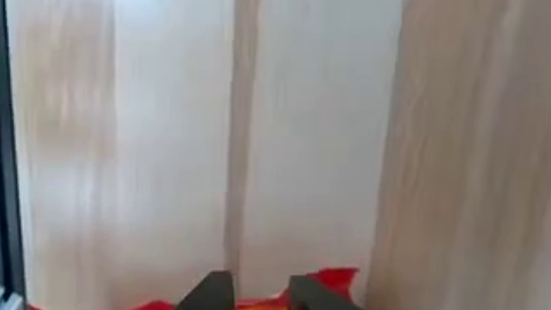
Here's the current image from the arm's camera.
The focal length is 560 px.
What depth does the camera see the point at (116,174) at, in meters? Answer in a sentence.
Seen from the camera, the point at (116,174) lies at a depth of 0.180 meters.
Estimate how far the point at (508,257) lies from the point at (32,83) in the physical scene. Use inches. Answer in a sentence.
In the real scene, the point at (32,83) and the point at (508,257) are separated by 6.3 inches, point to point.
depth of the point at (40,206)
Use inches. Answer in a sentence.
The point at (40,206) lies at roughly 8.0 inches from the camera.
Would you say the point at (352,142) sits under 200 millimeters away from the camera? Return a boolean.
True
